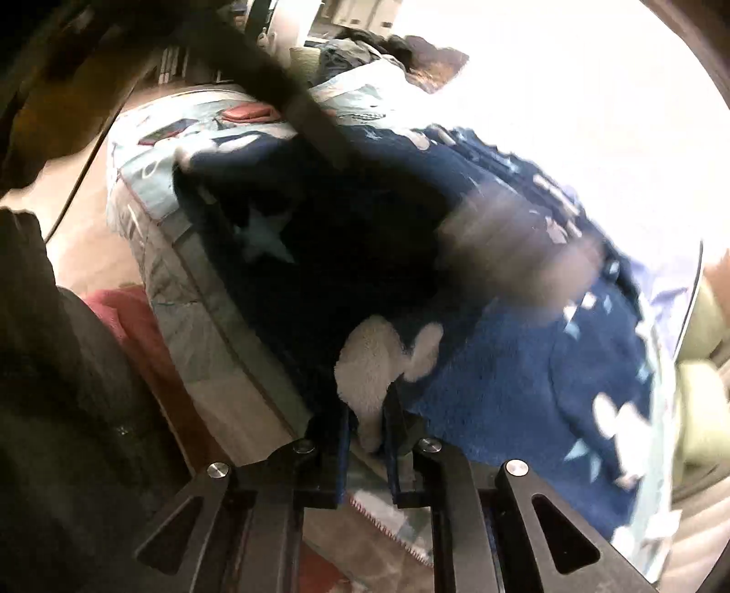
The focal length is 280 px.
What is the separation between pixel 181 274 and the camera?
136mm

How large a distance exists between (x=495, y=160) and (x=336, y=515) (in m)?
0.44

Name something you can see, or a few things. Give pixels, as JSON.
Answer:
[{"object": "red cloth", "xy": [132, 319]}]

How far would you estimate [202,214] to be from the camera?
13.8 cm

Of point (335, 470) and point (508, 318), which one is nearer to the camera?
point (335, 470)

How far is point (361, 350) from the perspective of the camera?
0.11m

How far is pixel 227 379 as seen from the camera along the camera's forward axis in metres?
0.12

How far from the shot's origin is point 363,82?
0.90 meters

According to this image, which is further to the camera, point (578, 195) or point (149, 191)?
point (578, 195)

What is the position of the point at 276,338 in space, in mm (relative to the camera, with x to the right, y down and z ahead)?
(-41, 8, 124)

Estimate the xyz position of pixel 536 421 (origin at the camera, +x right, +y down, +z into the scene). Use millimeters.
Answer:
(84, 50, 114)

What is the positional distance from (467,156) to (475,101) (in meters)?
1.05

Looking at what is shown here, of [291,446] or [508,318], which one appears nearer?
[291,446]

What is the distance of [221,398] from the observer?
11.7 cm

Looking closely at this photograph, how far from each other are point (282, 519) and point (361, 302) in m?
0.10

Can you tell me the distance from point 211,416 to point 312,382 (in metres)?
0.06

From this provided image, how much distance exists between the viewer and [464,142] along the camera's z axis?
0.34 metres

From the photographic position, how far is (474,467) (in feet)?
0.23
